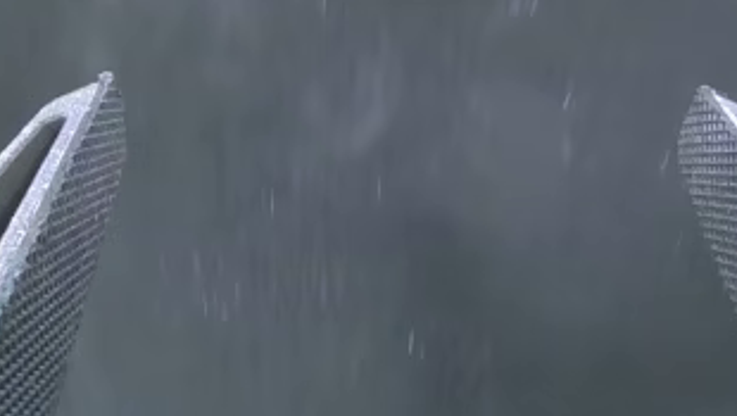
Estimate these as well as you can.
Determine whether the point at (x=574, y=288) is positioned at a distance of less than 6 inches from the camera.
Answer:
No.
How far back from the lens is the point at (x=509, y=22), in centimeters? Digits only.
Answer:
31.2
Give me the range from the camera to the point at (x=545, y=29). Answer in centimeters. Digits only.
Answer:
31.1
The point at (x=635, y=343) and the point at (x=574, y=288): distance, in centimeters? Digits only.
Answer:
2.5
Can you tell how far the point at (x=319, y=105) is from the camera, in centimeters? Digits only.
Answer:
28.5
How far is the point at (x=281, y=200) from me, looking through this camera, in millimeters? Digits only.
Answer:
266
